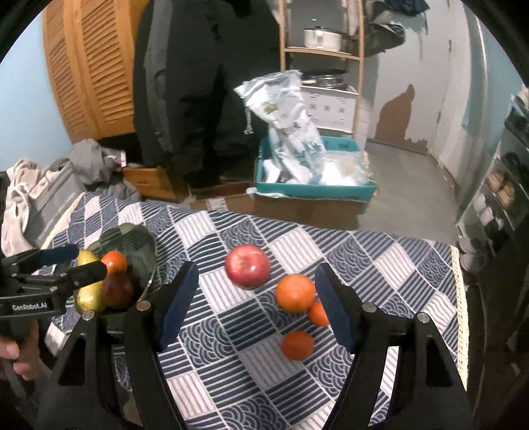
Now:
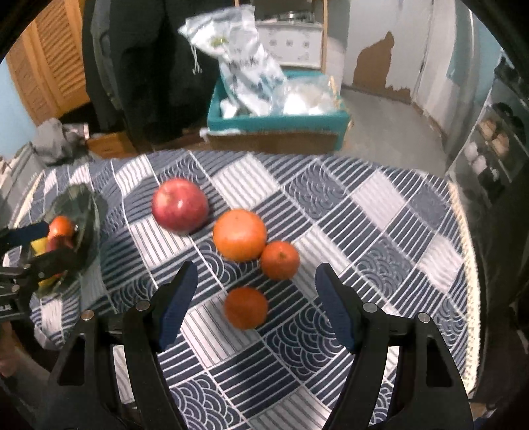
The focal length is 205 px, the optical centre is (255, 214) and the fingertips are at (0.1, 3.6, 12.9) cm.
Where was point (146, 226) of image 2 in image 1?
[213, 278]
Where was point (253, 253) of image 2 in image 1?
[305, 308]
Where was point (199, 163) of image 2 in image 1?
[257, 228]
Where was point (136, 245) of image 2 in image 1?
[203, 293]
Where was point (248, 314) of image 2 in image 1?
[301, 349]
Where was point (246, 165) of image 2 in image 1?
[297, 235]
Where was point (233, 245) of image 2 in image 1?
[291, 302]
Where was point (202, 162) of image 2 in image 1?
[260, 228]
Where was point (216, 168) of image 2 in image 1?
[272, 234]
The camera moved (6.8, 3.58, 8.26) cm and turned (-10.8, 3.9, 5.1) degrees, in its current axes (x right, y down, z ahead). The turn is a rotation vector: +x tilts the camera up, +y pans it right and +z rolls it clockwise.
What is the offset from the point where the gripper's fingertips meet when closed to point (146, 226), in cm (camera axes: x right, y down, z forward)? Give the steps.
Same point in image 1: (213, 278)
Lens distortion: too large to triangulate
Estimated depth ≈ 26.5 cm
Right of the camera ≈ -15.7 cm
Down from the camera ≈ 1.8 cm
From the fingertips = (right, down, depth) − fingertips = (-15.7, 1.8, 26.5) − (0.1, 3.6, 12.9) = (-15.8, -1.8, 13.6) cm
Is that point where the fingertips would close? no
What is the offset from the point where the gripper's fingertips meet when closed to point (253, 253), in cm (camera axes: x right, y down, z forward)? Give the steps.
Same point in image 1: (305, 308)
Lens distortion: too large to triangulate
Estimated depth ≈ 21.9 cm
Right of the camera = (x − centre x) × depth ÷ focal length = (253 − 255) × 21.9 ÷ 205 = -0.2 cm
Down from the camera = (y − centre y) × depth ÷ focal length = (253 − 214) × 21.9 ÷ 205 = 4.2 cm
From the fingertips = (right, down, depth) − fingertips = (-0.2, 4.2, 21.9) − (0.1, 3.6, 12.9) = (-0.3, 0.6, 9.0) cm
Is that point where the fingertips would close? no
